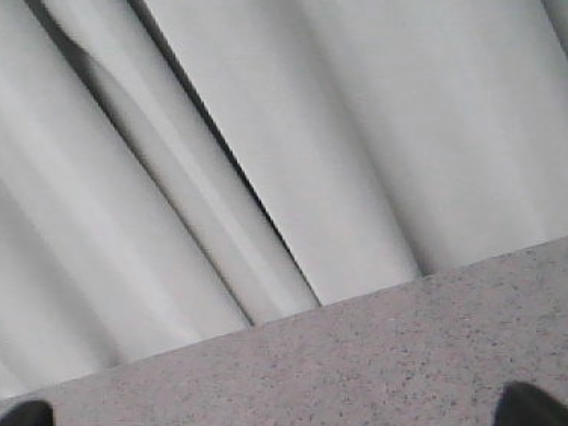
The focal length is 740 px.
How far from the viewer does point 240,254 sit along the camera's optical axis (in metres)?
0.675

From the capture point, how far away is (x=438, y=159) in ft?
1.929

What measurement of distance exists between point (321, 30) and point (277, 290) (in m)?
0.239

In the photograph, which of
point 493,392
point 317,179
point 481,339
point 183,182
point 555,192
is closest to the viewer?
point 493,392

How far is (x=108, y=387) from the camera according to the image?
748mm

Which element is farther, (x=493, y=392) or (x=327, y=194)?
(x=327, y=194)

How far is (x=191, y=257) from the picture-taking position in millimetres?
696

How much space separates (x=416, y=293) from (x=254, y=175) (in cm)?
16.6

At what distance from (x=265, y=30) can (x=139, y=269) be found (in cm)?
27.2

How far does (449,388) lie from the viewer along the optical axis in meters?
0.486

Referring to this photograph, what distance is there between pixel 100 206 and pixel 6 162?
11.4 centimetres

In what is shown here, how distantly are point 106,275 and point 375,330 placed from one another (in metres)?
0.307

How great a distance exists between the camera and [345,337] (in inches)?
23.80

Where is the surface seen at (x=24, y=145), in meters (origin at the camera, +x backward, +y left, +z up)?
(-0.689, 0.240, 0.062)

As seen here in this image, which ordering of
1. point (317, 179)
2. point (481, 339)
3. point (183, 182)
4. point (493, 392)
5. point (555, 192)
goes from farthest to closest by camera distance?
point (183, 182) → point (317, 179) → point (555, 192) → point (481, 339) → point (493, 392)

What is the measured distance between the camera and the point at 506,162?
565 mm

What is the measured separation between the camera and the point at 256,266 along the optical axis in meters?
0.673

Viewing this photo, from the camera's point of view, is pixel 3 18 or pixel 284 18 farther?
pixel 3 18

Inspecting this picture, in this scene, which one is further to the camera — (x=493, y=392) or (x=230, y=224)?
(x=230, y=224)

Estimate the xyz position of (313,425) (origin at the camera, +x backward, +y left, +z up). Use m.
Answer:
(-0.522, -0.021, -0.152)

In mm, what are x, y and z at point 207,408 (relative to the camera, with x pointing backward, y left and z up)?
(-613, 64, -164)

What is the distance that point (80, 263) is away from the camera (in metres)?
0.760

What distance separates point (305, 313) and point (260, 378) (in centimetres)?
8.3
